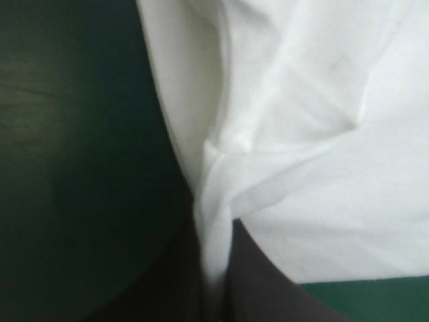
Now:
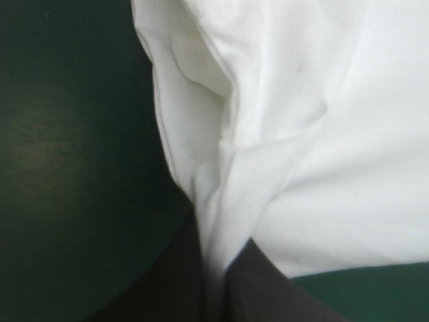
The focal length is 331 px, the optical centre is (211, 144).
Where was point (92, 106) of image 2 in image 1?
[27, 24]
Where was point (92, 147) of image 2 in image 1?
[31, 98]
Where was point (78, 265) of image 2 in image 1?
[19, 275]
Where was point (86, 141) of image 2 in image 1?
[21, 87]
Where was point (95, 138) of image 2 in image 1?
[36, 82]
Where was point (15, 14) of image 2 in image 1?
out of view
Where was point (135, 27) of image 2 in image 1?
out of view
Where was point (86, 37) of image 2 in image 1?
out of view
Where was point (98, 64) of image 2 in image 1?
out of view
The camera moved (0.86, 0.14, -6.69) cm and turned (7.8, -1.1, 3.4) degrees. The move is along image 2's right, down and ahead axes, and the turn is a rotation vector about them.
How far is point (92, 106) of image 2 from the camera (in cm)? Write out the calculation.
Match in image 1: (27, 24)
Lens distortion: small
With the camera's turn undone = (27, 24) rotated by (-7.8, 1.1, -3.4) degrees = (37, 84)
Shift in x = 37 − 92 = -55 px
Pixels from centre = 37 − 211 = -174 px
Depth = (focal length × move right − pixels from centre × move ahead) / shift = (331 × 0.86 − (-174) × (-6.69)) / (-55) = (284.66 − 1164.06) / (-55) = -879.4 / (-55) = 16.0 cm
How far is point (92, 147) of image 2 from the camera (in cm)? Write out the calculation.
Match in image 1: (31, 98)
Lens distortion: small
With the camera's turn undone = (31, 98) rotated by (-7.8, 1.1, -3.4) degrees = (39, 154)
Shift in x = 39 − 92 = -53 px
Pixels from centre = 39 − 211 = -172 px
Depth = (focal length × move right − pixels from centre × move ahead) / shift = (331 × 0.86 − (-172) × (-6.69)) / (-53) = (284.66 − 1150.68) / (-53) = -866.02 / (-53) = 16.3 cm
